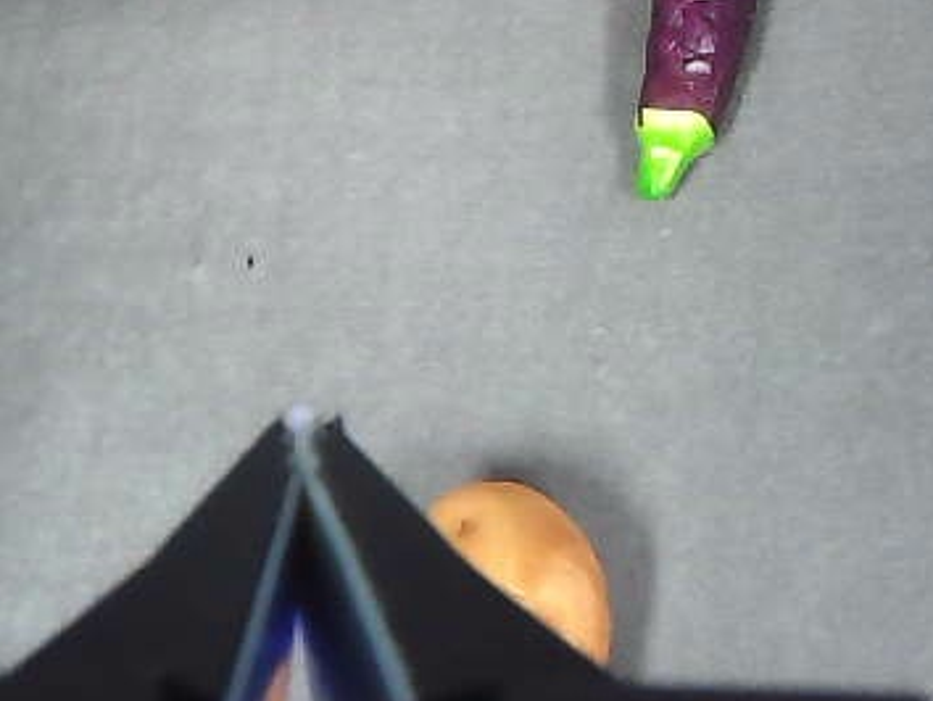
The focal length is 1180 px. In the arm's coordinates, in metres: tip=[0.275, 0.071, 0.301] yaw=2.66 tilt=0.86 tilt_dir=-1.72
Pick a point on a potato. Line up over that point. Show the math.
Potato: pixel (531, 562)
Going straight down, the gripper lands at: (619, 655)
Error right in the picture ≈ -0.017 m
Error up in the picture ≈ 0.022 m
Picture right, in the arm's axes = (cos(yaw), sin(yaw)) = (cos(2.66), sin(2.66)) = (-0.886, 0.463)
Picture up, in the arm's axes = (-sin(yaw), cos(yaw)) = (-0.463, -0.886)
Move = error right × picture right + error up × picture up = -0.017 × (-0.886, 0.463) + 0.022 × (-0.463, -0.886) = (0.005, -0.027) m
Goal = tip + move = (0.275, 0.071) + (0.005, -0.027) = (0.280, 0.044) m
Distance to move = √(0.005² + (-0.027)²) = 0.027 m
Lined up to begin with (within 0.02 m)? 0.027 ≥ 0.02, so no
